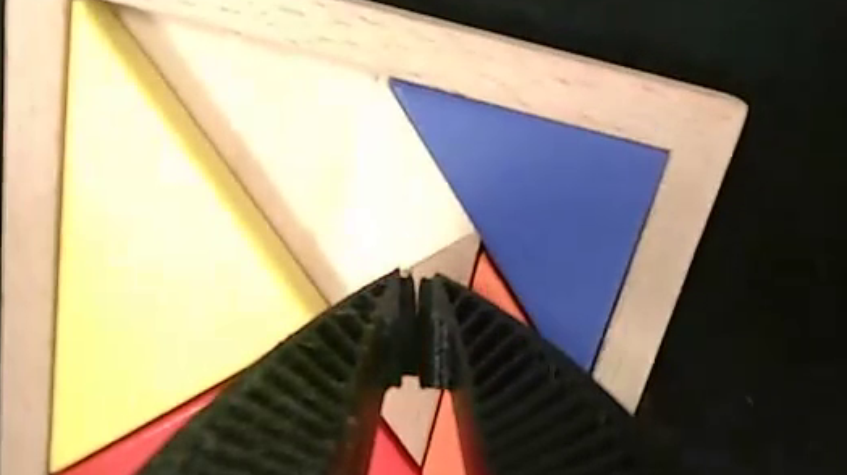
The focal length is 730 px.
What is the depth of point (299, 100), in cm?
12.8
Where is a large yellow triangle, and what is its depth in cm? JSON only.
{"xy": [180, 285], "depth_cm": 13.5}
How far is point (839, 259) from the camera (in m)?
0.133
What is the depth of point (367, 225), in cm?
13.5
